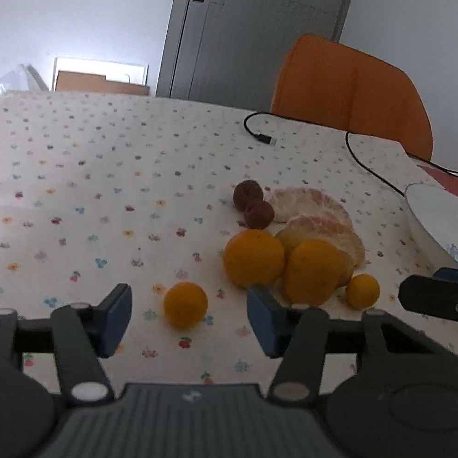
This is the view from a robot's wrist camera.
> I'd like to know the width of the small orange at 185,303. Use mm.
Roughly 26 millimeters.
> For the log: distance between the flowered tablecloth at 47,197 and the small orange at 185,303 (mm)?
144 millimeters or so.
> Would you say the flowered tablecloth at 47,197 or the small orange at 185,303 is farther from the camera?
The flowered tablecloth is farther.
